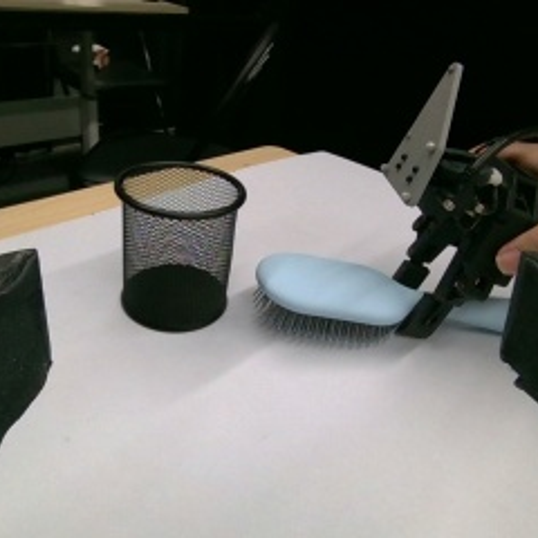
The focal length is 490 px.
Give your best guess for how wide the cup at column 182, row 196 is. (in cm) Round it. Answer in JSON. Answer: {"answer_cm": 7}
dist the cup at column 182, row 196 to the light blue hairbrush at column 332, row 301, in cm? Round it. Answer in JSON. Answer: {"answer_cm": 14}
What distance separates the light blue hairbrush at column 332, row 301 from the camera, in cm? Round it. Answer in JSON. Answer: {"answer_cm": 35}
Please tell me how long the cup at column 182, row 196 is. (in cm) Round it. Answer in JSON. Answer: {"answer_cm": 13}
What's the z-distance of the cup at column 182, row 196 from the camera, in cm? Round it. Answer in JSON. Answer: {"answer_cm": 38}
